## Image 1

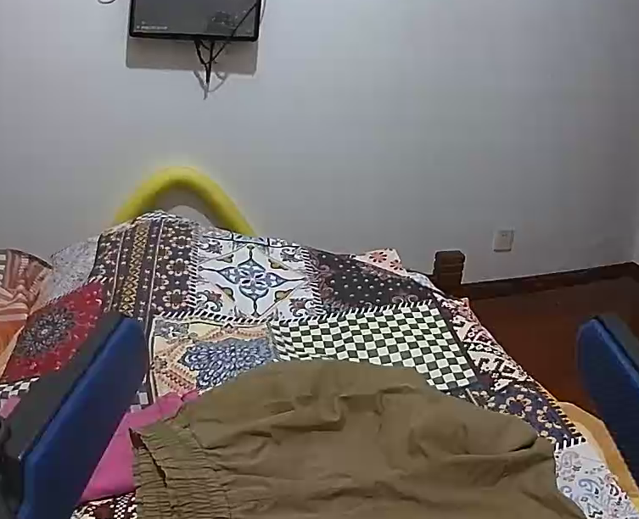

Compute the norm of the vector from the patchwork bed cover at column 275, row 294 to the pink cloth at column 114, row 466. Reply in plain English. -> The segment joining the patchwork bed cover at column 275, row 294 and the pink cloth at column 114, row 466 has a length of 1.4 feet.
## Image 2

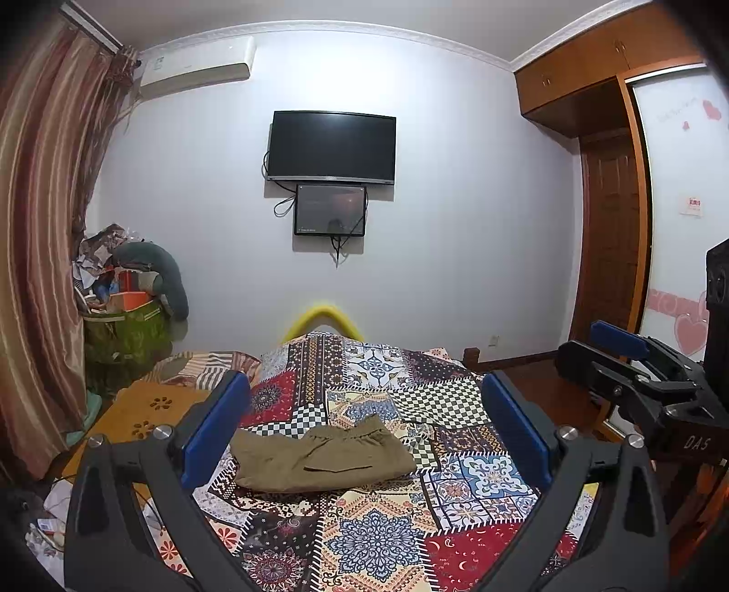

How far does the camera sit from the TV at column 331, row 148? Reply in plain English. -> As far as I can tell, the TV at column 331, row 148 is 4.7 feet from the camera.
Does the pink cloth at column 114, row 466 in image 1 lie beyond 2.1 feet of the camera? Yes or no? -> No
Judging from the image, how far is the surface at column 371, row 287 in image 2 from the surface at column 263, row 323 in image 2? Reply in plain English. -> A straight line from the surface at column 371, row 287 in image 2 to the surface at column 263, row 323 in image 2 would be 2.3 feet long.
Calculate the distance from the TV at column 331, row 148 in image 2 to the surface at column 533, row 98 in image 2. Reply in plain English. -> As the crow flies, the TV at column 331, row 148 in image 2 to the surface at column 533, row 98 in image 2 is 5.3 feet.
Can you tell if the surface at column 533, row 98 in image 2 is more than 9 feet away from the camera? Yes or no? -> No
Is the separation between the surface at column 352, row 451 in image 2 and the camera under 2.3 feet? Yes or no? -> Yes
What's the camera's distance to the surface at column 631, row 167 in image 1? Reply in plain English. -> The distance between the camera and the surface at column 631, row 167 in image 1 comes out to 6.9 feet.
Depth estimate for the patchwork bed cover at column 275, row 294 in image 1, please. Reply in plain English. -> As far as I can tell, the patchwork bed cover at column 275, row 294 in image 1 is 2.8 feet from the camera.
